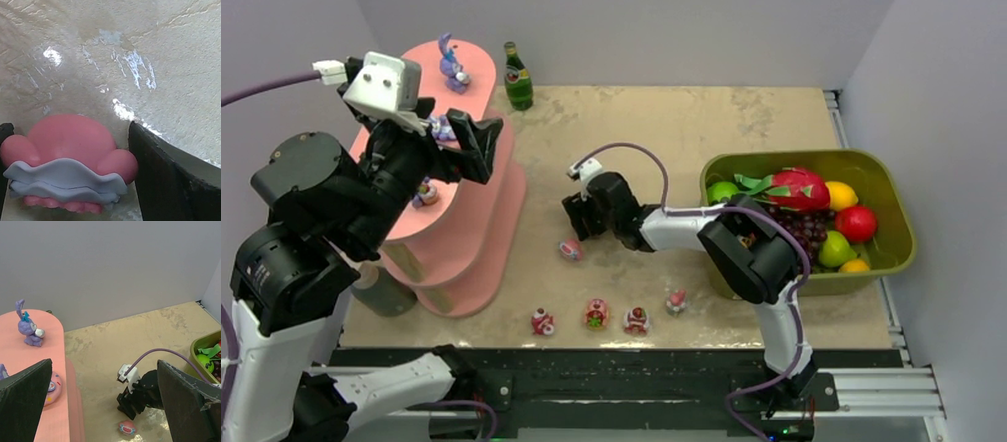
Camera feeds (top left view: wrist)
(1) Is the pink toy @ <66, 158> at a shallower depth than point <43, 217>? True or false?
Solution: True
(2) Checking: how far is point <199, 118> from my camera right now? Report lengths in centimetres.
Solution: It's about 16.0 centimetres away.
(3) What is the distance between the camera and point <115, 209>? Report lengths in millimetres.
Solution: The camera is 156 millimetres from point <115, 209>.
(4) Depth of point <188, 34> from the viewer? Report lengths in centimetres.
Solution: The depth is 16.0 centimetres.
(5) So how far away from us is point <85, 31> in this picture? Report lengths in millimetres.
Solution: 155 millimetres from the camera.
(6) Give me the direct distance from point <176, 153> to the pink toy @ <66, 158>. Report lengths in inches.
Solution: My estimate is 1.6 inches.
